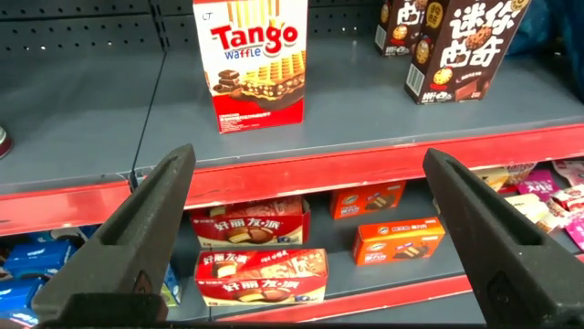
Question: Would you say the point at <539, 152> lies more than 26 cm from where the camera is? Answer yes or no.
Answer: yes

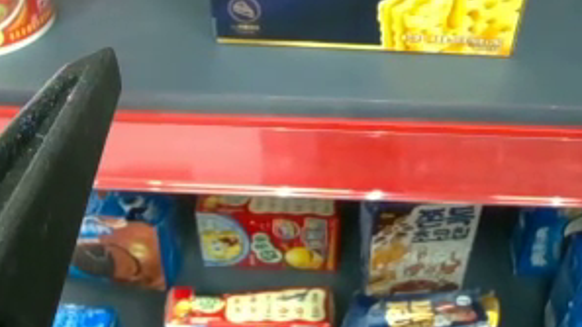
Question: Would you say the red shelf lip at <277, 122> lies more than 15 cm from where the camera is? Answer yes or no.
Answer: yes

